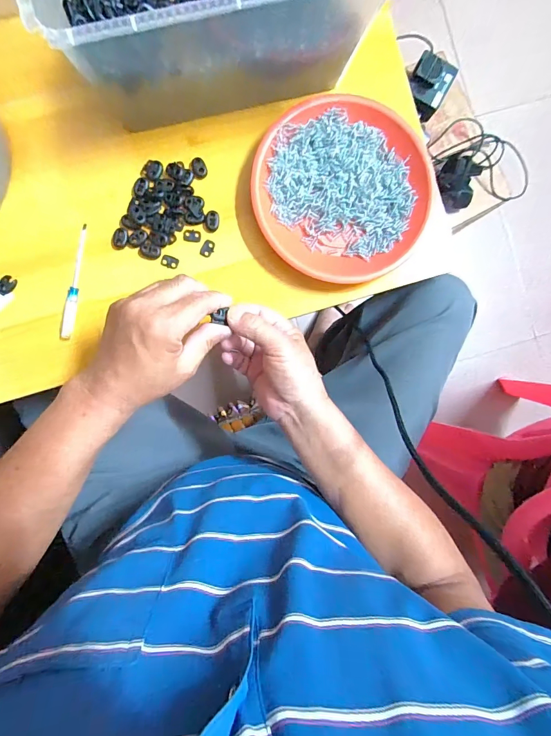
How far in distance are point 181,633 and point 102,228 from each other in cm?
37.8

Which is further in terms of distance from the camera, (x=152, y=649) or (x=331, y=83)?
(x=331, y=83)

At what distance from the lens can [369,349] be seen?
0.47 metres

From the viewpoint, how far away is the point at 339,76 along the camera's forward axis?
0.40 metres

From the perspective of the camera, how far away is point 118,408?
303mm

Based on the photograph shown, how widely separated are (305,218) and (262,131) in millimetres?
104

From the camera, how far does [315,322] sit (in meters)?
0.89

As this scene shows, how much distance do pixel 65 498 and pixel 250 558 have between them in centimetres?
16.3

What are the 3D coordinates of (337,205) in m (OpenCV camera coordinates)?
(0.069, -0.179, 0.404)

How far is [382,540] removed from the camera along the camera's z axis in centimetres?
34.5

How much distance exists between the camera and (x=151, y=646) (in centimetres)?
20.1

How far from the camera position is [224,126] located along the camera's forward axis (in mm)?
402

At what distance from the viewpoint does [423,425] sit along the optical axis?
481 millimetres

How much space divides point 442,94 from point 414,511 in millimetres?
728

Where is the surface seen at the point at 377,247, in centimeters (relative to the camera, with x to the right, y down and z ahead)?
(11.4, -13.4, 40.7)

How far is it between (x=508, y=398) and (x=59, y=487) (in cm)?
107.1

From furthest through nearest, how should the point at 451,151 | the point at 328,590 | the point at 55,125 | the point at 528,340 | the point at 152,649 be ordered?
1. the point at 528,340
2. the point at 451,151
3. the point at 55,125
4. the point at 328,590
5. the point at 152,649

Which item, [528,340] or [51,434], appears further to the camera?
[528,340]

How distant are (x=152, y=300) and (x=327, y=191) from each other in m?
0.24

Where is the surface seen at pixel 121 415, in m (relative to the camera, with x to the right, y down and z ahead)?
(-0.129, 0.040, 0.307)

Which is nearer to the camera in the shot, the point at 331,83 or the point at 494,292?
the point at 331,83

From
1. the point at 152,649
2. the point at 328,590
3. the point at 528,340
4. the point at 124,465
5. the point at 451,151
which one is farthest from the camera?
the point at 528,340

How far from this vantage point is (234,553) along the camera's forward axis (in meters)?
0.28
